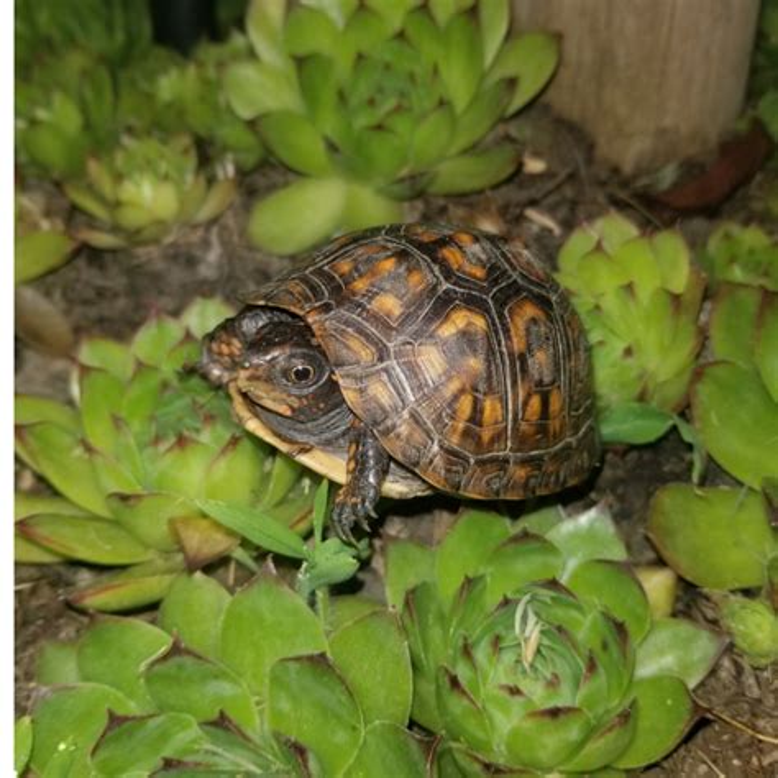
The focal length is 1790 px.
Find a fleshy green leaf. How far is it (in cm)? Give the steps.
Location: (266, 631)
Edge pixels: (232, 667), (297, 596)
Size in pixels = sqrt((297 - 232)^2 + (667 - 596)^2) = 96 px
Actual size ≈ 1.7 cm
Distance from the camera = focal length * actual size / size in pixels = 1790 * 1.7 / 96 = 31.7 cm
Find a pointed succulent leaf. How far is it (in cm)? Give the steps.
Location: (84, 539)
Edge pixels: (17, 522), (151, 553)
Size in pixels = sqrt((151 - 17)^2 + (553 - 522)^2) = 138 px
Actual size ≈ 2.7 cm
Distance from the camera = focal length * actual size / size in pixels = 1790 * 2.7 / 138 = 35.0 cm
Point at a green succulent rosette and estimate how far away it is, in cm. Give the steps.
Location: (544, 650)
Edge pixels: (389, 572), (691, 723)
Size in pixels = sqrt((691 - 389)^2 + (723 - 572)^2) = 338 px
Actual size ≈ 5.9 cm
Distance from the camera = focal length * actual size / size in pixels = 1790 * 5.9 / 338 = 31.2 cm
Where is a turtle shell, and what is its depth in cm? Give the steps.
Location: (453, 355)
Edge pixels: (322, 250), (591, 466)
Size in pixels = sqrt((591 - 322)^2 + (466 - 250)^2) = 345 px
Actual size ≈ 6.4 cm
Distance from the camera = focal length * actual size / size in pixels = 1790 * 6.4 / 345 = 33.2 cm
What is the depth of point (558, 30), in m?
0.420
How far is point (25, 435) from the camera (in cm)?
36.0
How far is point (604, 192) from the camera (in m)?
0.427
